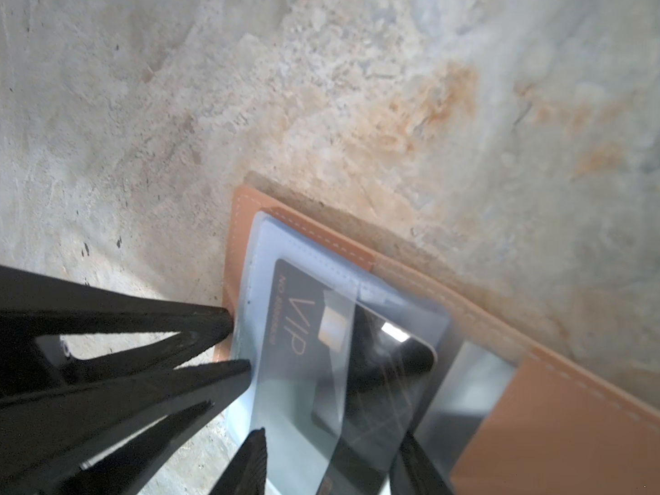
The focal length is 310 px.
the black credit card at 298,351 sideways distance from gripper (cm): 1.2 to the left
fingertip plane to the black credit card at 298,351 (cm): 2.8
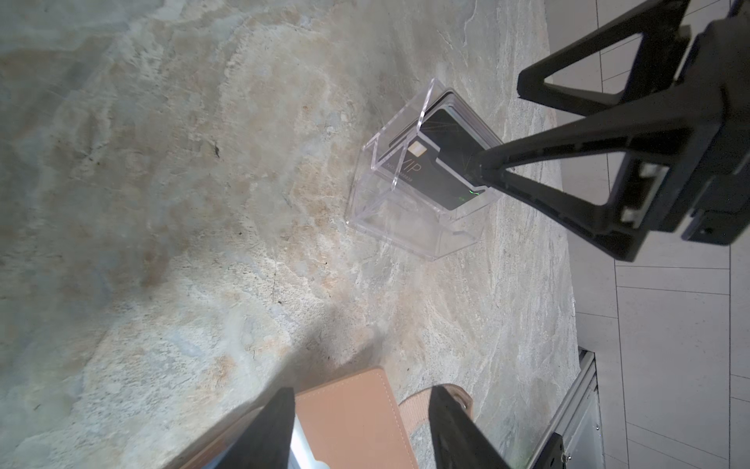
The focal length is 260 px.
the black card at 442,162 sideways distance from gripper (cm): 5.3 to the right
fingertip plane to the black card at 442,162 (cm): 11.8
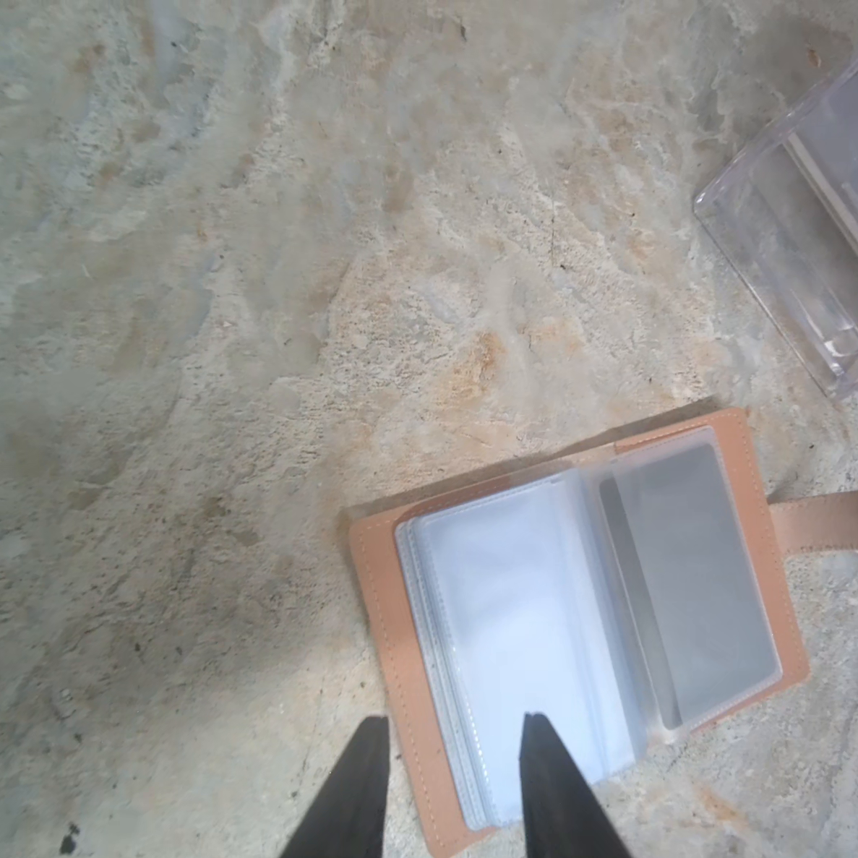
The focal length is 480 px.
the dark page sideways distance from gripper (cm): 9.0 to the right
fingertip plane to the dark page (cm): 8.1
